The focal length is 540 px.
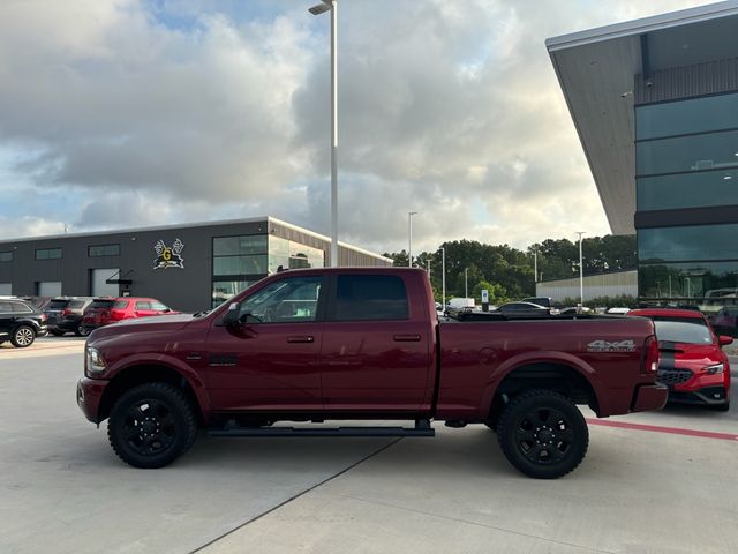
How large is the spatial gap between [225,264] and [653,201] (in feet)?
97.0

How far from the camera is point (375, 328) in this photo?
5.04 meters

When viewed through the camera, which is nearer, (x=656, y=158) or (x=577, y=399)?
(x=577, y=399)

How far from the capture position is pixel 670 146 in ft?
55.8

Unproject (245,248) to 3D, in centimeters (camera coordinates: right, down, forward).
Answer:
(-885, -202, 3838)

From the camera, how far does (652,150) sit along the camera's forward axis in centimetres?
1725

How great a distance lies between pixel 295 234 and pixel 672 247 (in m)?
29.9

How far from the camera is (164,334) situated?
5.14m

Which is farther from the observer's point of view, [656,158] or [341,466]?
[656,158]

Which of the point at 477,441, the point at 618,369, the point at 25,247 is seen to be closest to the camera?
the point at 618,369

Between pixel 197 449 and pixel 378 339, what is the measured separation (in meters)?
2.45

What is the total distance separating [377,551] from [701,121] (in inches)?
709

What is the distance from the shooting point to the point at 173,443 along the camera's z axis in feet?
16.5

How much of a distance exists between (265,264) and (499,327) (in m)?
33.7

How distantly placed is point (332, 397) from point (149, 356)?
1.78 m

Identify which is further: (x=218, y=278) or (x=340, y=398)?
(x=218, y=278)

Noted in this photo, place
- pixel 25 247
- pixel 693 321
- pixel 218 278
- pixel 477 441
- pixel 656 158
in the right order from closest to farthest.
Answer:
pixel 477 441
pixel 693 321
pixel 656 158
pixel 218 278
pixel 25 247

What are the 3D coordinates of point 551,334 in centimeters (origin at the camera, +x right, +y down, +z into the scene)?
(168, 52, 494)

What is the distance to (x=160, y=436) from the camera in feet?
16.8

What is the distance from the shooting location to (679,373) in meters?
7.62

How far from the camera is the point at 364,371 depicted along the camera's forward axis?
4.98 m

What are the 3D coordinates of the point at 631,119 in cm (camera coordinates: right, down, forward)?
(1017, -610, 2084)

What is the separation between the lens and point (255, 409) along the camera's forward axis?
199 inches
